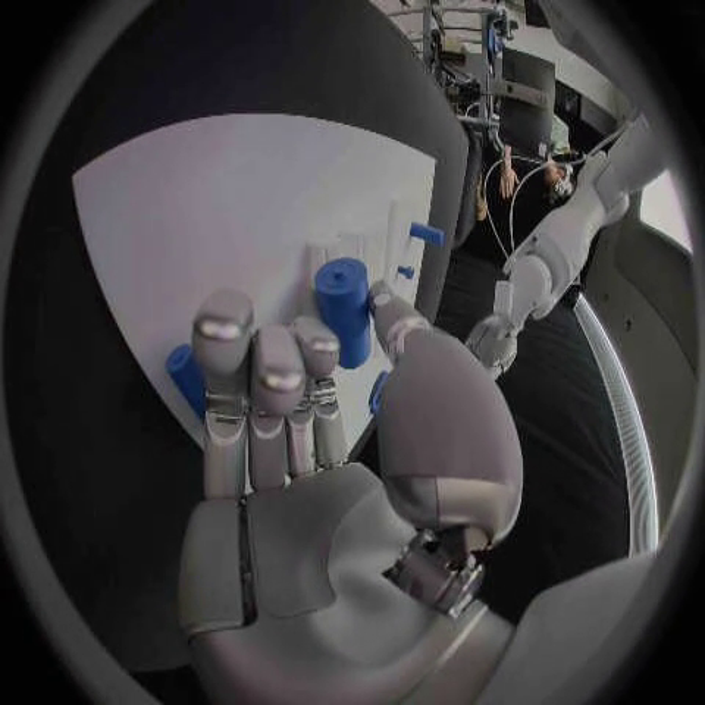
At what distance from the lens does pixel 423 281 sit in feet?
1.35

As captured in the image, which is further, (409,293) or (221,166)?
(409,293)

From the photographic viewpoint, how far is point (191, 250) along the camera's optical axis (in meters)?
0.07

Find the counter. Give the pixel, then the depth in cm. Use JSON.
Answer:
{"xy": [209, 221], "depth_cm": 7.2}

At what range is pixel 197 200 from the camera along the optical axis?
64mm

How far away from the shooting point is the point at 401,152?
0.17m

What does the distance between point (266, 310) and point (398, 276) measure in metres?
0.20

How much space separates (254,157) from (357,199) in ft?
0.31

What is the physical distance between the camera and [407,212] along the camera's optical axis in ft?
0.76

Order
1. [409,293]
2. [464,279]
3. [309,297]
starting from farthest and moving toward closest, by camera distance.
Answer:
1. [464,279]
2. [409,293]
3. [309,297]

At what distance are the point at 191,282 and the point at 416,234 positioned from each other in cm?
26.2

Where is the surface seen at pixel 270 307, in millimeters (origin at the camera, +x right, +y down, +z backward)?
(-50, -22, -121)

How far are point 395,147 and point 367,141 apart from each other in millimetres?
54

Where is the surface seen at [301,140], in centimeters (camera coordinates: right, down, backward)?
(-2.8, -10.1, -9.1)

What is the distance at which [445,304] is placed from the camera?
1477 mm

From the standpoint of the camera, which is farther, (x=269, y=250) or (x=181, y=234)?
(x=269, y=250)

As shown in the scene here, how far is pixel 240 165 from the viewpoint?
7.2 cm

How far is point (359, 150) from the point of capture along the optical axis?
129mm
